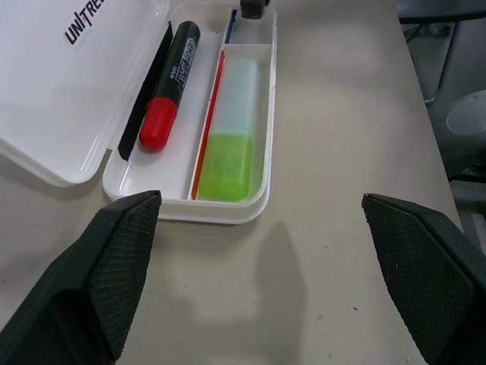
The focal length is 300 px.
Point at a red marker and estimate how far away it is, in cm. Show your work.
Position in the image: (162, 106)
Opposite edges: (158, 82), (183, 90)
Span in pixels = √((183 - 158)² + (90 - 82)²) = 26 px
Real span ≈ 1.6 cm
Depth = focal length × real span / span in pixels = 300 × 1.6 / 26 = 18.5 cm
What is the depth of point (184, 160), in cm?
17.8
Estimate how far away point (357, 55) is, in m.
0.235
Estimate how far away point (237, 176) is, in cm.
15.3
